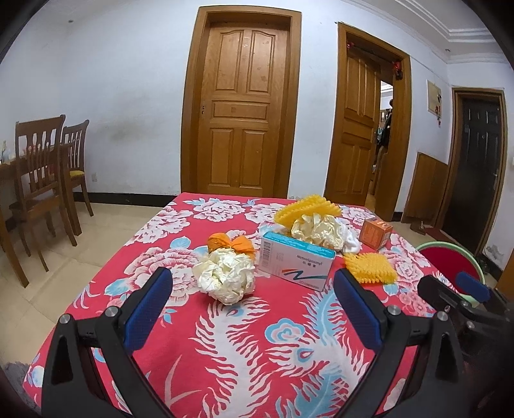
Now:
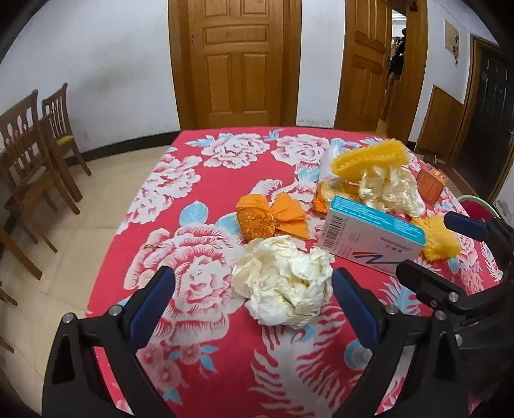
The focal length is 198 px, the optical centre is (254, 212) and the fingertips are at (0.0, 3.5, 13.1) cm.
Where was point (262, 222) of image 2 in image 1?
[222, 247]
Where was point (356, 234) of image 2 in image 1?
[280, 254]
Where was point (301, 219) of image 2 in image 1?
[250, 250]
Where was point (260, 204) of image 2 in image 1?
[223, 238]
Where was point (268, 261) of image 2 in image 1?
[216, 259]
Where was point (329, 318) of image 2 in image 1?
[257, 306]
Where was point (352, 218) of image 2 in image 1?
[276, 242]
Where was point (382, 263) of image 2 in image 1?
[304, 278]
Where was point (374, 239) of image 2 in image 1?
[293, 257]
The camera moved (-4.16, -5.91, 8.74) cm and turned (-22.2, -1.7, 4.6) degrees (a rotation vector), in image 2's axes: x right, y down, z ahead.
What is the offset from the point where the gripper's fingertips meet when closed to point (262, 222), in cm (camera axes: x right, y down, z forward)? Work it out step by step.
Same point in image 1: (222, 247)
Lens distortion: small
Without the rotation = (222, 247) rotated by (22.2, 1.7, -4.6) degrees = (228, 172)
Shift in y = 172 - 222 = -50 px
Pixels from centre = 172 - 212 = -40 px
Depth = (focal length × move down - pixels from centre × move ahead) / shift = (198 × (-5.91) - (-40) × 8.74) / (-50) = (-1170.18 - (-349.6)) / (-50) = -820.58 / (-50) = 16.4 cm
Right of the camera = (x - centre x) × depth / focal length = (262 - 254) × 16.4 / 198 = 0.7 cm
Down from the camera = (y - centre y) × depth / focal length = (222 - 212) × 16.4 / 198 = 0.8 cm
Offset = (right, down, depth) - fingertips = (0.7, 0.8, 16.4) - (0.0, 3.5, 13.1) = (0.7, -2.7, 3.3) cm
Is that point where the fingertips would close? no
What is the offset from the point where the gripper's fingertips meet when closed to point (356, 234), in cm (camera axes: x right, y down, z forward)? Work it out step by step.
Same point in image 1: (280, 254)
Lens distortion: too large to triangulate
Estimated depth ≈ 13.8 cm
Right of the camera ≈ 7.9 cm
Down from the camera ≈ 1.7 cm
Offset = (right, down, depth) - fingertips = (7.9, 1.7, 13.8) - (0.0, 3.5, 13.1) = (7.9, -1.8, 0.7) cm
Is that point where the fingertips would close? no
